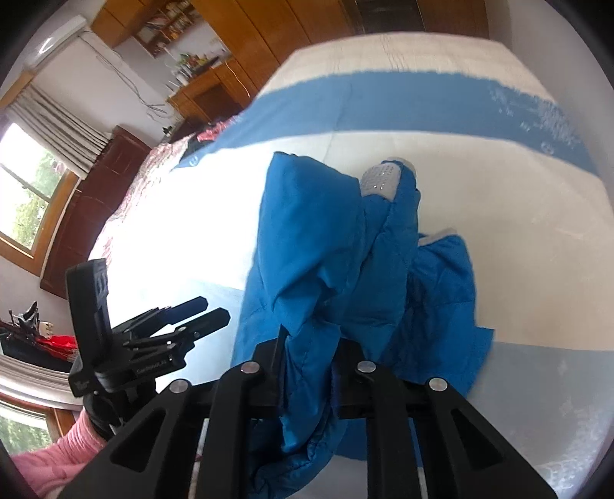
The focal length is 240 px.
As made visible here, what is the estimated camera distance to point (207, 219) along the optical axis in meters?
0.477

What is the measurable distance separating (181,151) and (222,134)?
113.9 cm

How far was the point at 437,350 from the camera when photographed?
0.692 feet

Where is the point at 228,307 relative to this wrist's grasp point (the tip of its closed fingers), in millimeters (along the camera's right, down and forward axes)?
(-127, 38, 227)

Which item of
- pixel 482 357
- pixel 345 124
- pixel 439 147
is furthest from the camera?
pixel 345 124

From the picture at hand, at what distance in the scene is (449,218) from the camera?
280 mm

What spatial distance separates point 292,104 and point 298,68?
33.3 centimetres

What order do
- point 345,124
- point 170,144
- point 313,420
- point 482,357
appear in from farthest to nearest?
point 170,144 > point 345,124 > point 482,357 > point 313,420

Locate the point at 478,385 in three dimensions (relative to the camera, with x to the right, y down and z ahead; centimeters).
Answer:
(20.6, 14.9, 19.5)

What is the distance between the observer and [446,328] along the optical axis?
0.694 feet

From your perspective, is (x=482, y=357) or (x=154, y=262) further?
(x=154, y=262)

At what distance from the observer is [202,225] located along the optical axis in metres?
0.476

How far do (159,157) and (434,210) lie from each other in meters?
2.231

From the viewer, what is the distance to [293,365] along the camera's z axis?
8.9cm

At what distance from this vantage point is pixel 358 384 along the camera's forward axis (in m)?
0.077

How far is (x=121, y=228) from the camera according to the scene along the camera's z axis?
1.277 meters

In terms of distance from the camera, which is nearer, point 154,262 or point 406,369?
point 406,369

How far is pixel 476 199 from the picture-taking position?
27.2cm

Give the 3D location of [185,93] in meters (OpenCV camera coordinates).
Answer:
(-1.399, -1.924, 1.902)

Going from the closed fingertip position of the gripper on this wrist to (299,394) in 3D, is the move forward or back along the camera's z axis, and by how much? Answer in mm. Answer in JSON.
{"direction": "back", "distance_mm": 41}

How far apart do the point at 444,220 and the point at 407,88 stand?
39.4cm

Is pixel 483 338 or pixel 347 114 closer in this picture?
pixel 483 338

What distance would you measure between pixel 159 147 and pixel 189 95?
78.3 centimetres

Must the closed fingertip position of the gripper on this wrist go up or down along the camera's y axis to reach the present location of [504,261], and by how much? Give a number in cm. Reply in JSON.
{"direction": "up", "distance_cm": 3.6}

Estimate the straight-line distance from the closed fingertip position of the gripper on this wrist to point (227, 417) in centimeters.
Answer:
7.9

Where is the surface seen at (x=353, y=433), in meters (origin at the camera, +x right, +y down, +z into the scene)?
(0.054, 0.203, 0.218)

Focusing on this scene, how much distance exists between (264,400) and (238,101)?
2765 mm
